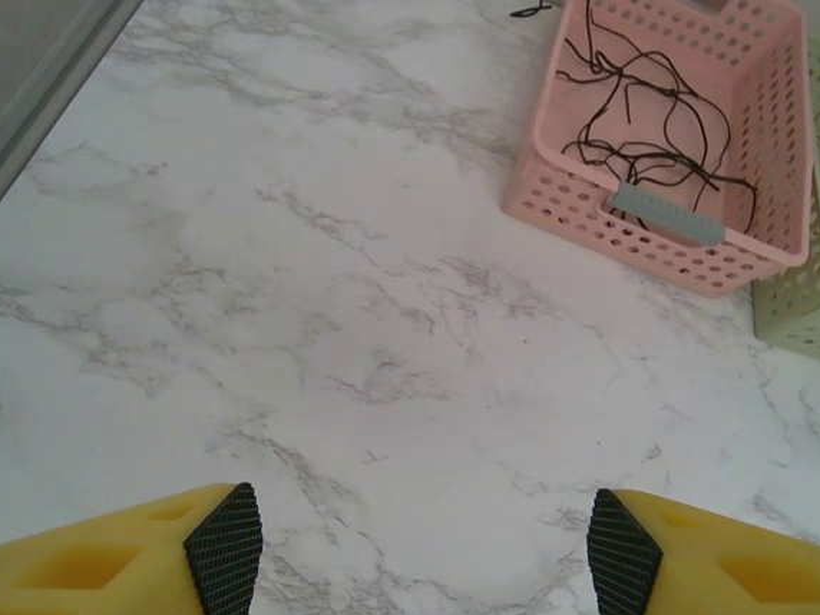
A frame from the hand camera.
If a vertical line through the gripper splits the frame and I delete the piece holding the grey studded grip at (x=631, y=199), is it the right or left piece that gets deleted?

right

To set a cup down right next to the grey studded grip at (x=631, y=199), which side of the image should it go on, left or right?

right

